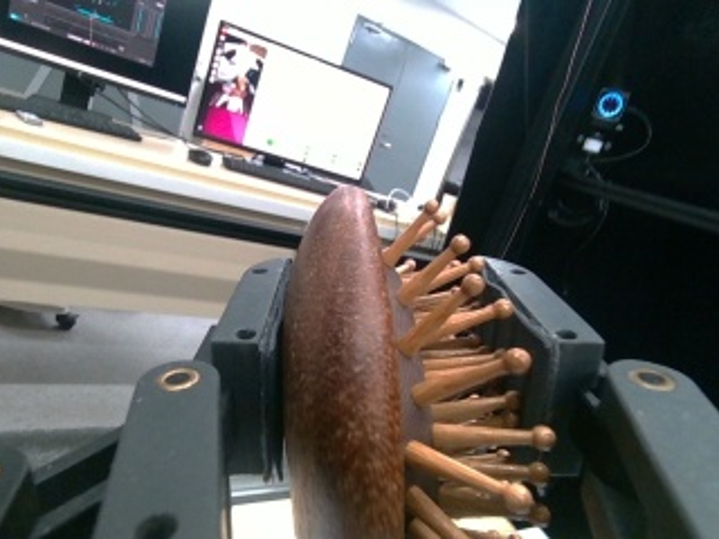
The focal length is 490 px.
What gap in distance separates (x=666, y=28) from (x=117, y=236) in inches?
57.82

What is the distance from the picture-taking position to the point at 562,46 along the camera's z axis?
4.070 ft

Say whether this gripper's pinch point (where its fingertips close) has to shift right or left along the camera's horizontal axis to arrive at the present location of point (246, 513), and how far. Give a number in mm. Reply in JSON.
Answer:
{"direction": "left", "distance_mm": 108}

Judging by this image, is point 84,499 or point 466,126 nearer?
point 84,499

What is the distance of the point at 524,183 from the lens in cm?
132.8

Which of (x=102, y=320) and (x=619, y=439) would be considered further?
(x=102, y=320)

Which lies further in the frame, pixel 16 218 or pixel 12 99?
pixel 12 99

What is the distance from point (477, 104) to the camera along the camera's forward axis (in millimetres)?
5225

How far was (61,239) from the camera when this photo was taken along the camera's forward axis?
3.715ft

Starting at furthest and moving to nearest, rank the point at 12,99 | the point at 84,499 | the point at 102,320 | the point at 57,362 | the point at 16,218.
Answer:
1. the point at 102,320
2. the point at 57,362
3. the point at 12,99
4. the point at 16,218
5. the point at 84,499

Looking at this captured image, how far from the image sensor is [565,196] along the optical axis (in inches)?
54.58

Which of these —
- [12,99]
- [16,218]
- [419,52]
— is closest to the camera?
[16,218]

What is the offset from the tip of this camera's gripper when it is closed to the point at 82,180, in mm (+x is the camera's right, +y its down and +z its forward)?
(-626, -205, 938)

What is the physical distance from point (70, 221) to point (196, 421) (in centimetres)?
126.1

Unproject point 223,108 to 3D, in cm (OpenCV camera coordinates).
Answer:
(-43.1, -50.9, 151.6)

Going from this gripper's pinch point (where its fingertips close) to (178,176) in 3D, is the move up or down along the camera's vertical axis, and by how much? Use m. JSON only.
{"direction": "up", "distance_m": 0.237}

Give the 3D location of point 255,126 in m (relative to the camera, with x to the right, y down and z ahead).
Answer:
(-0.343, -0.467, 1.574)

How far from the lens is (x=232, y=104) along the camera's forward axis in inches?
59.91

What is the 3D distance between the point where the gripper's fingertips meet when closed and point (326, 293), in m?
0.031

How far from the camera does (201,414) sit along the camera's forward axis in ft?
0.213

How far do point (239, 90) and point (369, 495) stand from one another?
1.611 metres

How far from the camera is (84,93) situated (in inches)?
56.69

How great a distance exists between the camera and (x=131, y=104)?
1781mm

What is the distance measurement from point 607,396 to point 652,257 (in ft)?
4.452

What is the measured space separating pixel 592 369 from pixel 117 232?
1.282 m

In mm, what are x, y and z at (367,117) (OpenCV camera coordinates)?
(25, -533, 1713)

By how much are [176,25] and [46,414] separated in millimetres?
1161
